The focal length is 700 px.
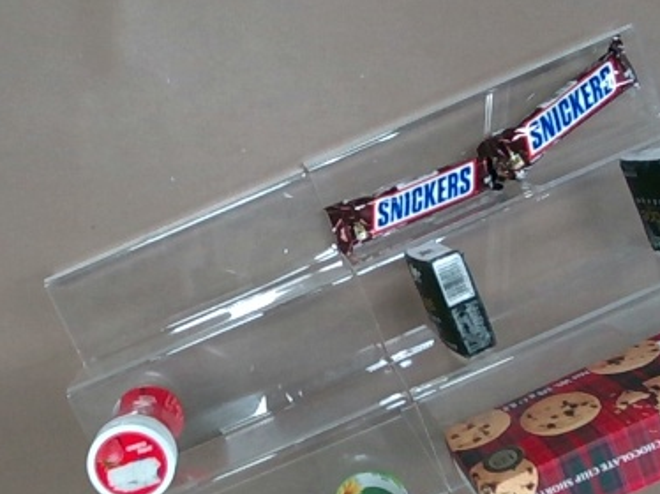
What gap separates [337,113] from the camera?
57.6 centimetres

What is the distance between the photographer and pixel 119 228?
0.562 m

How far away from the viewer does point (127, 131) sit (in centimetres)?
55.7

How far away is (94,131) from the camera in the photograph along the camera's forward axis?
1.819ft

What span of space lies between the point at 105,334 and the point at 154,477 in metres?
0.212

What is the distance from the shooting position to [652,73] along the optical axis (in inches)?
23.78

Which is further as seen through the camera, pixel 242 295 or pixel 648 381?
pixel 242 295

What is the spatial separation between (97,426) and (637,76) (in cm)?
51.2

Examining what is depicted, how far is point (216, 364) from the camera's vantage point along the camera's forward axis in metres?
0.583

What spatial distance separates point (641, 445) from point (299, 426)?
0.267m

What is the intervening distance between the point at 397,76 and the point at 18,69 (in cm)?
30.2

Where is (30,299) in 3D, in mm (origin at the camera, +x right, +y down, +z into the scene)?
(-245, 43, 560)

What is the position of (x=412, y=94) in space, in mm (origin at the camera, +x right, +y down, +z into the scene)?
(67, -125, 582)

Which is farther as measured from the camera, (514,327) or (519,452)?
(514,327)

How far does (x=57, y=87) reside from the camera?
1.802 feet

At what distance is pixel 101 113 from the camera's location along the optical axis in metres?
0.554

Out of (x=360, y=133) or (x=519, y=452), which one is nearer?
(x=519, y=452)
